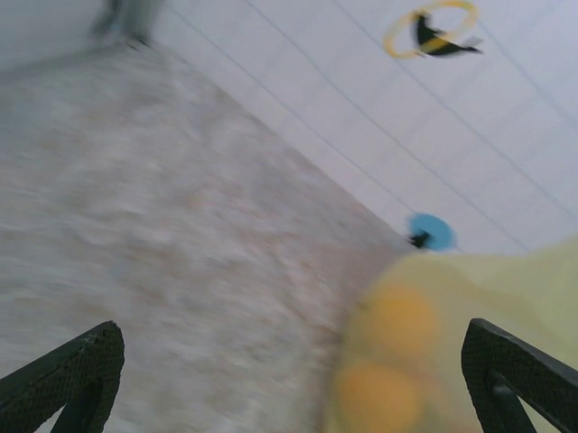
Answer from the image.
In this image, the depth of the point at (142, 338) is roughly 0.253 meters.
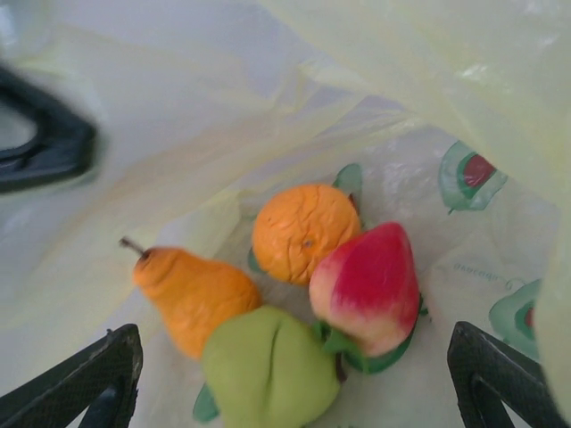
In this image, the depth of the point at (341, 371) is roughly 0.174 meters.
